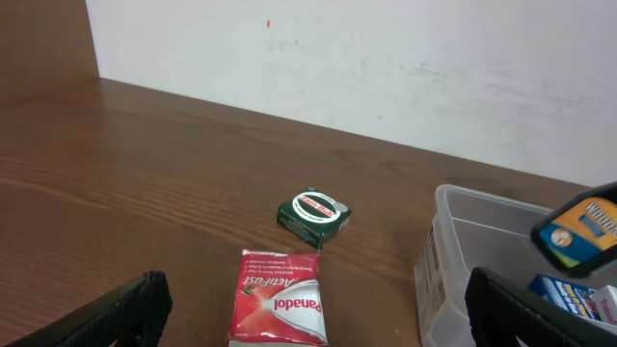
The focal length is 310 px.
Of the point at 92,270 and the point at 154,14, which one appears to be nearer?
the point at 92,270

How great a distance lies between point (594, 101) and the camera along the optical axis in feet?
1.693

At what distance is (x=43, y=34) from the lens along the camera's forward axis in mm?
523

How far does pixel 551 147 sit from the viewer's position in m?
0.566

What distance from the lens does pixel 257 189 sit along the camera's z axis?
41.4 centimetres

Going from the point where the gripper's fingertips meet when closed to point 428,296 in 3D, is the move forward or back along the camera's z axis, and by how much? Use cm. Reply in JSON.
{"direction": "forward", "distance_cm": 17.1}

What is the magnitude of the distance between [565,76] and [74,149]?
752mm

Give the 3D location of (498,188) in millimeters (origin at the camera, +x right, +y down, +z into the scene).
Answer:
(317, 24, 525)

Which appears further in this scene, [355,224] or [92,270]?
[355,224]

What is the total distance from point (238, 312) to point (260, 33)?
1.588ft

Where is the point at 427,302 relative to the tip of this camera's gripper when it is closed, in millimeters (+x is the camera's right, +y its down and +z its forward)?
(101, 76, 172)

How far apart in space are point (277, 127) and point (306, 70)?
11.7 centimetres

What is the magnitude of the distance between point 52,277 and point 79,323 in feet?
0.880

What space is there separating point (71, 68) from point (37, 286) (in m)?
0.502

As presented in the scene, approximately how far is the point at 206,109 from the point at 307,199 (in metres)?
0.351

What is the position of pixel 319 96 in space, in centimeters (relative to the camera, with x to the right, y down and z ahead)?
(1.6, -14.7, 59.5)

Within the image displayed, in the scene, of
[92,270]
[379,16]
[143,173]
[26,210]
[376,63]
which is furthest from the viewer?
[376,63]

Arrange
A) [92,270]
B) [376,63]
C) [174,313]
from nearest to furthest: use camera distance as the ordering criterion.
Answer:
[174,313] → [92,270] → [376,63]

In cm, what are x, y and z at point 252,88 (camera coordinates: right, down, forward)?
(-11.6, -16.8, 61.1)

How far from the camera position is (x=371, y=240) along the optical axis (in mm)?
365

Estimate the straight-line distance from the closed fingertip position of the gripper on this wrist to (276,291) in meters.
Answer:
0.162

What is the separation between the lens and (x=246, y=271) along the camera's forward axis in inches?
10.09

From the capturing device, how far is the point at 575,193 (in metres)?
0.554

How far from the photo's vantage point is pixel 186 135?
506mm

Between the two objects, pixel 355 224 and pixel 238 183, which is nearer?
pixel 355 224

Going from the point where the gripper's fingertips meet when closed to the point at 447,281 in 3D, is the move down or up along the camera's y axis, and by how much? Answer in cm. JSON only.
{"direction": "down", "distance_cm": 4.3}

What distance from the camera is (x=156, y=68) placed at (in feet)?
2.053
